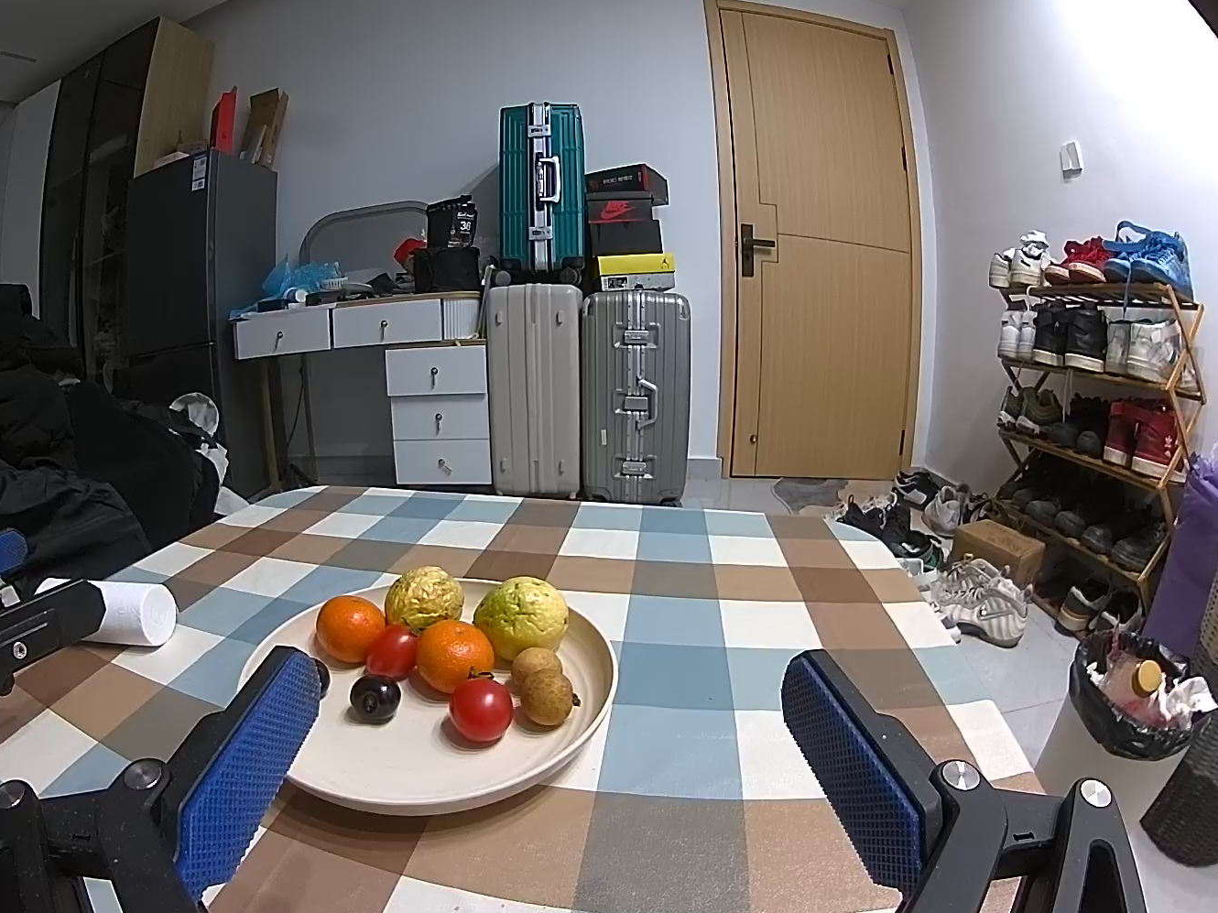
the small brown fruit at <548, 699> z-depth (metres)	0.254
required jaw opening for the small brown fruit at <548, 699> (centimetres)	2.6
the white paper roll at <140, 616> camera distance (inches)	11.6
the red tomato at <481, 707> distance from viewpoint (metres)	0.243
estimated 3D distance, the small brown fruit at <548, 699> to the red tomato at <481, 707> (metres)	0.032
